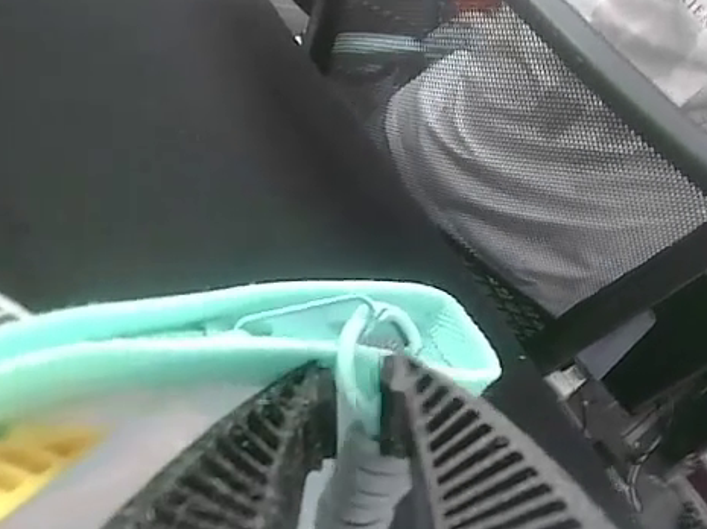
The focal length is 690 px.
how about point x=543, y=333, is it farther than 27 cm from the camera
Answer yes or no.
Answer: Yes
Distance from camera: which is greater, point x=368, y=496 or point x=525, y=508?
Answer: Point x=368, y=496
Find the depth of point x=216, y=46.
Answer: 54.3 cm
Checking: how far is point x=288, y=361 from point x=76, y=96?
Answer: 36.2 cm
Give me the depth of point x=76, y=96.
Answer: 43.8 cm
How far off is point x=288, y=361 from whoever took this picture?
Answer: 13.5 cm
